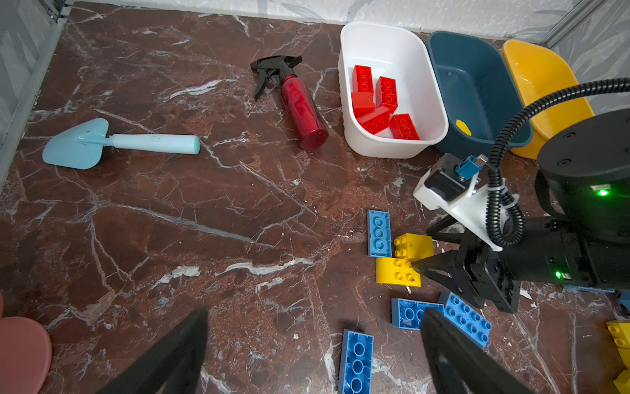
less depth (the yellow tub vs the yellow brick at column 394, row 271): the yellow brick
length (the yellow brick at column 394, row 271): 56 mm
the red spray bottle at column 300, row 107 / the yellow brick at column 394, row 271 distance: 260 mm
